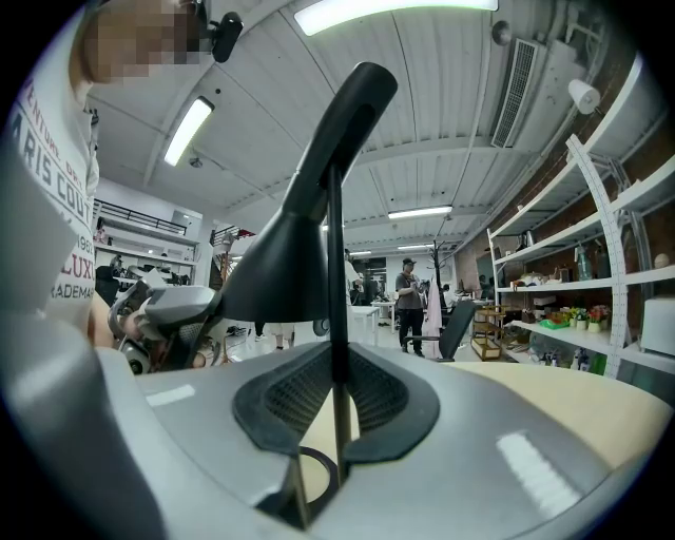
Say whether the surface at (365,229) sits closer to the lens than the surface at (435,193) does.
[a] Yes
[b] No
b

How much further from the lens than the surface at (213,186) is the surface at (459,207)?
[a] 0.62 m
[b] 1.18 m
a

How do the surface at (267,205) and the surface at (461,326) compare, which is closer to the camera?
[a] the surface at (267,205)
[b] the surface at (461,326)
b

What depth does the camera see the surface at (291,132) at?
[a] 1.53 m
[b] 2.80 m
a

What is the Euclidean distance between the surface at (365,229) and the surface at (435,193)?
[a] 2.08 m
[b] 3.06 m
a

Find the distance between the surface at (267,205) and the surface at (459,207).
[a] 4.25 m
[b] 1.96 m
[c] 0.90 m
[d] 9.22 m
a

